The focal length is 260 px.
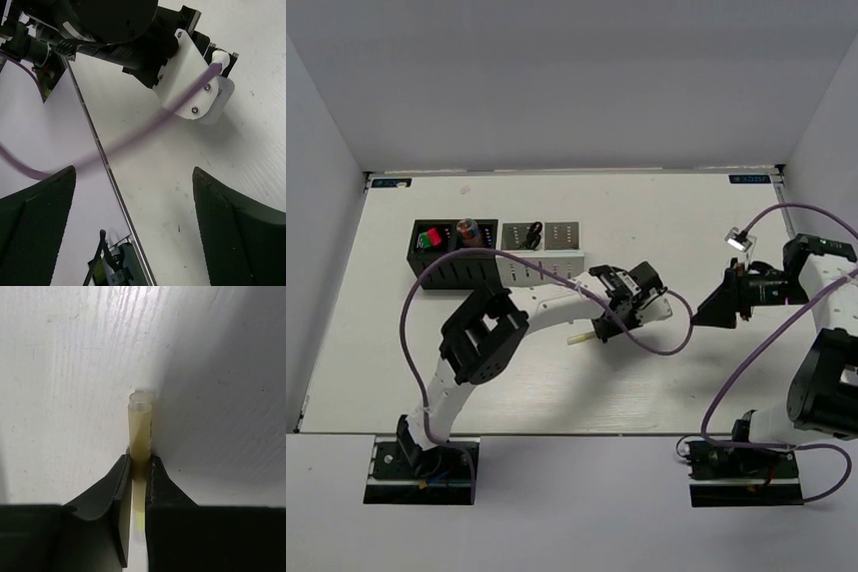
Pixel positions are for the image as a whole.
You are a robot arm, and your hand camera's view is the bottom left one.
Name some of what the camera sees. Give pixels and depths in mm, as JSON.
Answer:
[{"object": "thin pale yellow pencil", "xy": [140, 426], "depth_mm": 130}]

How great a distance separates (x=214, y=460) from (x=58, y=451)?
95 millimetres

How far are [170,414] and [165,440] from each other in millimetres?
17

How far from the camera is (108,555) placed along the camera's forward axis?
0.059 m

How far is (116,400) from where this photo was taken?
0.423ft

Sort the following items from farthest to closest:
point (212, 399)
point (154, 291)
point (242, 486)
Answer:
point (242, 486) > point (212, 399) > point (154, 291)

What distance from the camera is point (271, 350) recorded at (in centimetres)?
9.8

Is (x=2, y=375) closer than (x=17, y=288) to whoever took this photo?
No

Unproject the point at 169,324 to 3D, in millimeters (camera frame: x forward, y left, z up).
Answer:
(101, -11, 41)

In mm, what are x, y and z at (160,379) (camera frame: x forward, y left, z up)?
(116, -8, 22)

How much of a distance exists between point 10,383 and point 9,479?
0.091 metres

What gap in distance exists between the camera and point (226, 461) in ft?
0.450

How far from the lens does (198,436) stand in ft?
0.430

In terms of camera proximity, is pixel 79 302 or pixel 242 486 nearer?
pixel 79 302

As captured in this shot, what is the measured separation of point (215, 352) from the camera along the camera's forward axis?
0.340 ft

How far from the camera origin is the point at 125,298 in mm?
99

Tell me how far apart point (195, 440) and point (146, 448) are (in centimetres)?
2.7

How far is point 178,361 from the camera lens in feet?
0.360
